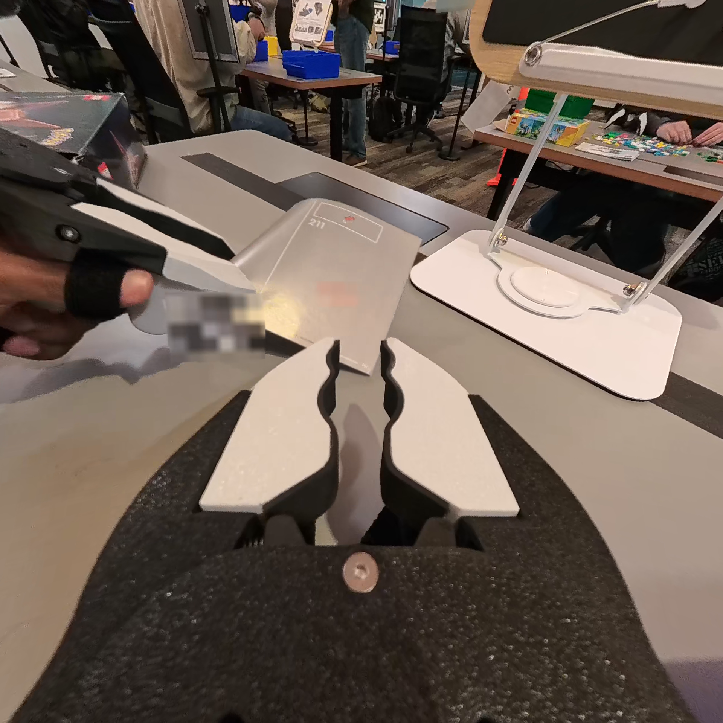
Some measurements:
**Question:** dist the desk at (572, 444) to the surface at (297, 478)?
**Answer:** approximately 200 millimeters

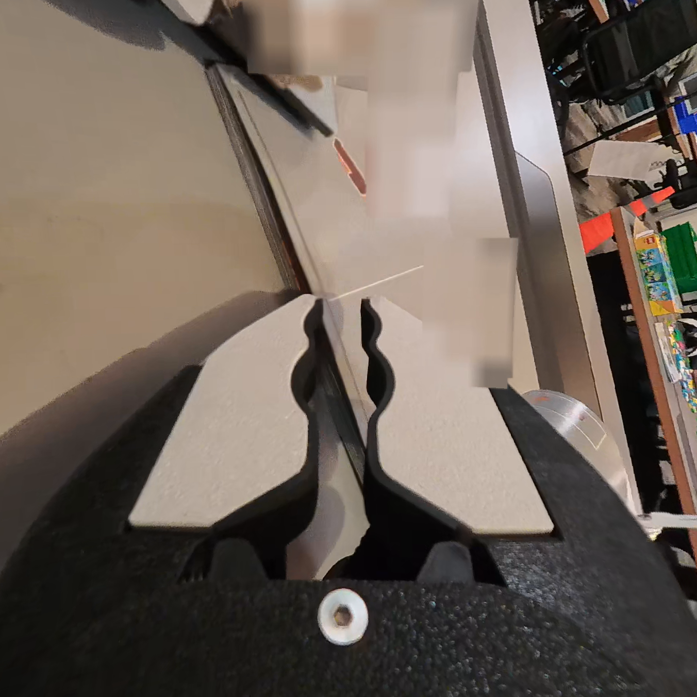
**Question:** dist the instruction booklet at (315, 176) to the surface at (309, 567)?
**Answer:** approximately 147 millimeters

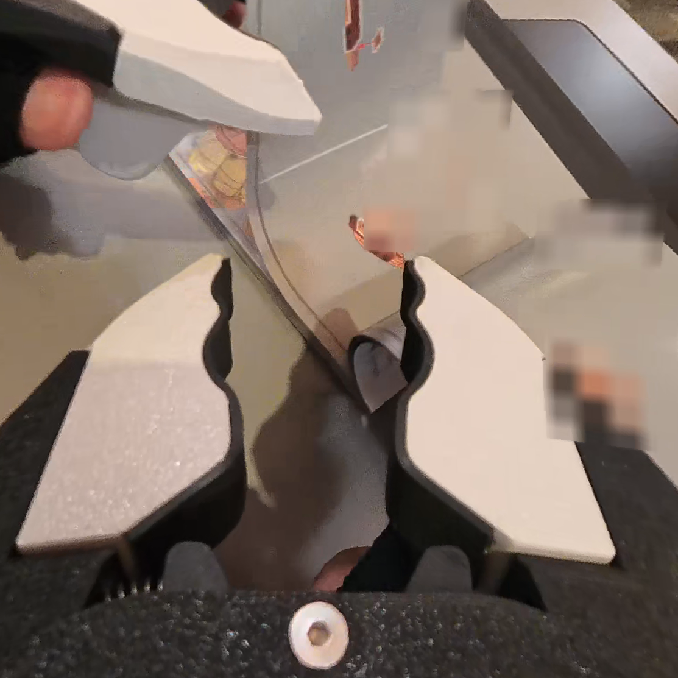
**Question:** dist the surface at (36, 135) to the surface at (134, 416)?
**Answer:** approximately 81 millimeters

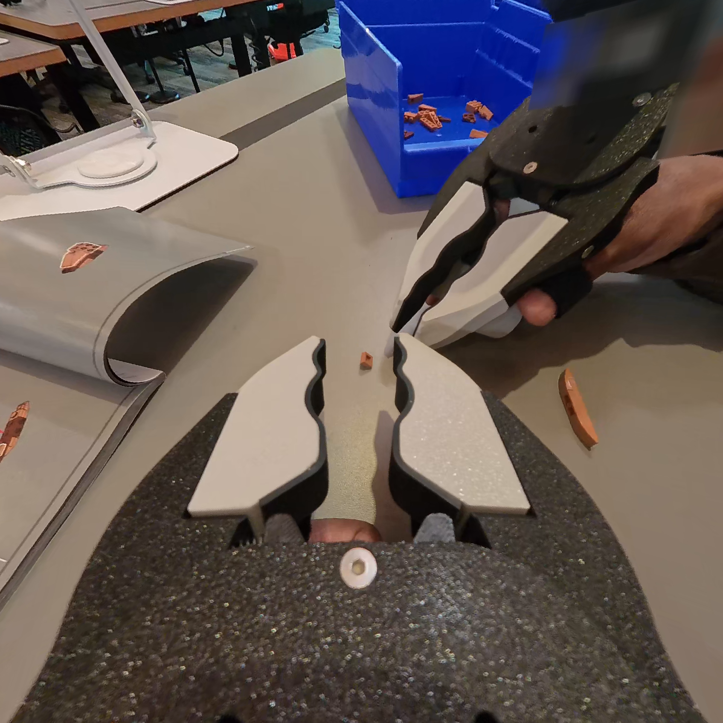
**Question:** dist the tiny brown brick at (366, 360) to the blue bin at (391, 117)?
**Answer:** approximately 221 millimeters

